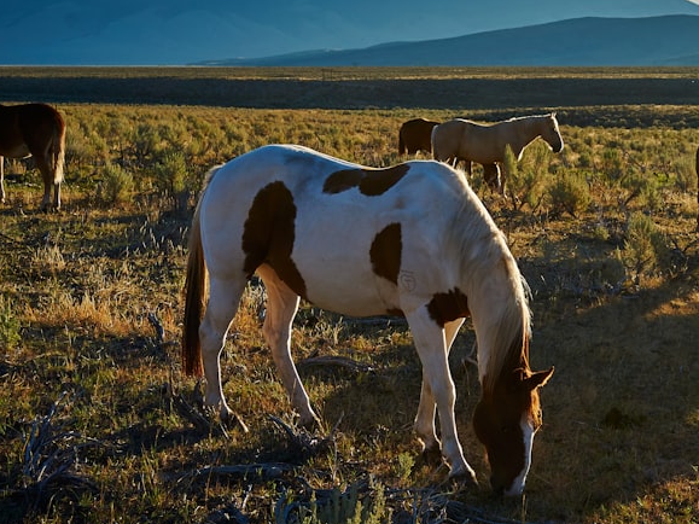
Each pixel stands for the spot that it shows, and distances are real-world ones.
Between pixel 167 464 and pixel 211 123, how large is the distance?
24.4m

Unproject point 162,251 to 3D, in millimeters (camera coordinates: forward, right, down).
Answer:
(9683, -2622, -140)

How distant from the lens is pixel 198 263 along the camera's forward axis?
18.0 feet

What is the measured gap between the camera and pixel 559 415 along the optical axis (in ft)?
17.8

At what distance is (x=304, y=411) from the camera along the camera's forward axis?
517 cm

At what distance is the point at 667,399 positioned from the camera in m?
5.67

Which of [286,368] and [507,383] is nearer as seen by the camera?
[507,383]

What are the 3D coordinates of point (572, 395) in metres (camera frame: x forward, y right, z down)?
(5.75, 2.06, 1.23)

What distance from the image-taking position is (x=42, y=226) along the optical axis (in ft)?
35.5

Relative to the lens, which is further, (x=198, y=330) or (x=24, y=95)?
(x=24, y=95)

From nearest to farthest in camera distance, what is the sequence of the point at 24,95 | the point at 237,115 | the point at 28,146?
1. the point at 28,146
2. the point at 237,115
3. the point at 24,95

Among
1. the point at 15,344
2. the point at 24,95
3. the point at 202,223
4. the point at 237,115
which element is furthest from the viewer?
the point at 24,95

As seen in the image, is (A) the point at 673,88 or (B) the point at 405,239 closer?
(B) the point at 405,239

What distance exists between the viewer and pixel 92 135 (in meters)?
20.6

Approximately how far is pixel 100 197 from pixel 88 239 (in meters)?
2.80

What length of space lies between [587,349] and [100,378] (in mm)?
4737

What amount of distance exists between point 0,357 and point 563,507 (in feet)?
16.0

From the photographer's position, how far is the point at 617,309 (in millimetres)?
7860

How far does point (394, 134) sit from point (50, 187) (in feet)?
55.0

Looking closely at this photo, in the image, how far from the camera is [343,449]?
4.81 meters

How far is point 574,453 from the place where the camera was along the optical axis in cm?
481

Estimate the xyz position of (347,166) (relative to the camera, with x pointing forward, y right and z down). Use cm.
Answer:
(487, 0, -71)

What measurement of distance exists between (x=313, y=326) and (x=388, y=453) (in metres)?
2.85
